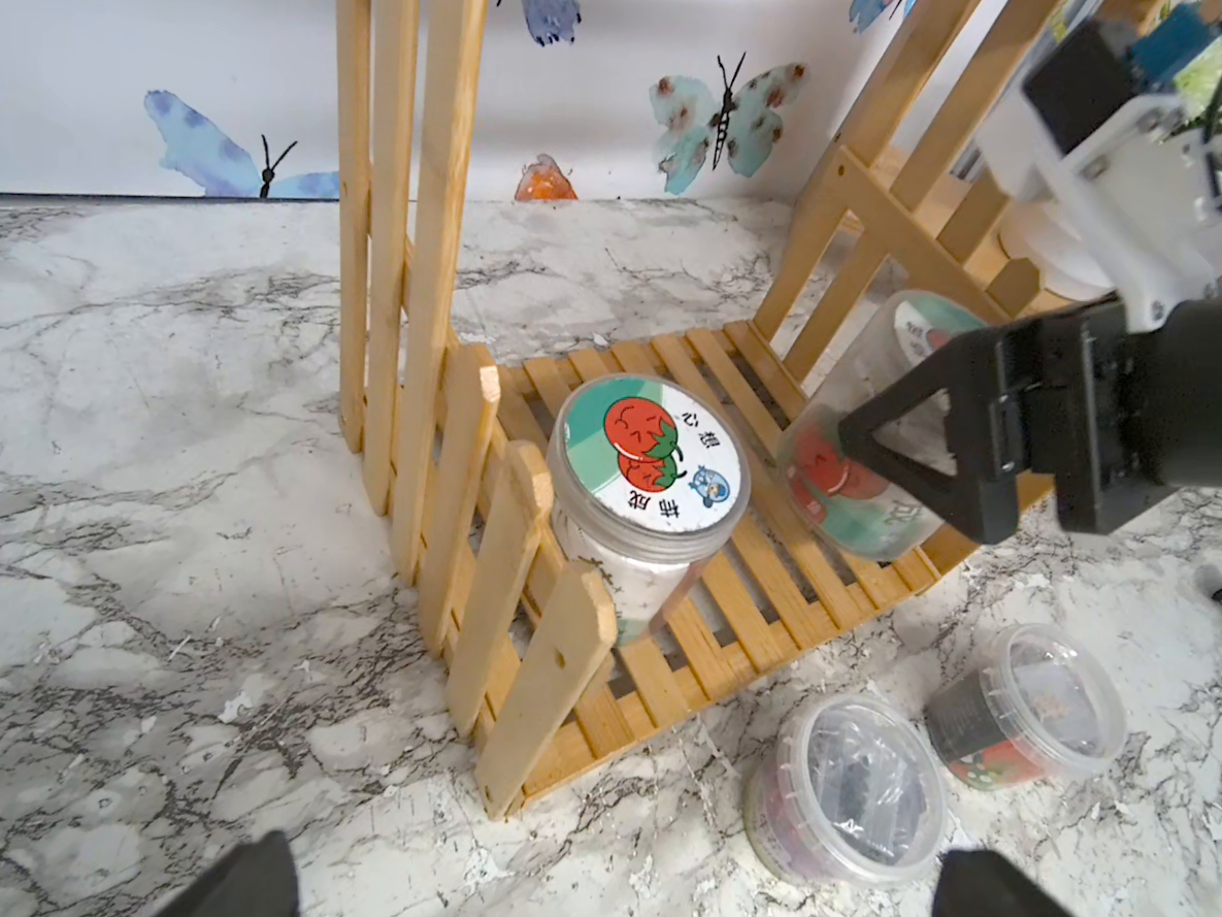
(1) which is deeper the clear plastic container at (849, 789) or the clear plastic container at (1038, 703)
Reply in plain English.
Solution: Of the clear plastic container at (849, 789) and the clear plastic container at (1038, 703), the more distant from the viewpoint is the clear plastic container at (1038, 703).
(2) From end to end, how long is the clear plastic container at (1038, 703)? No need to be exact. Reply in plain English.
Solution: The longest side of the clear plastic container at (1038, 703) is approximately 8 cm.
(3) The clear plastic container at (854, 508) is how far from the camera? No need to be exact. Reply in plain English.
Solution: The distance between the lens and the clear plastic container at (854, 508) is 32 cm.
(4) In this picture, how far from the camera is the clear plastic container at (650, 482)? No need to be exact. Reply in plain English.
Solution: The picture puts the clear plastic container at (650, 482) at a depth of 27 cm.
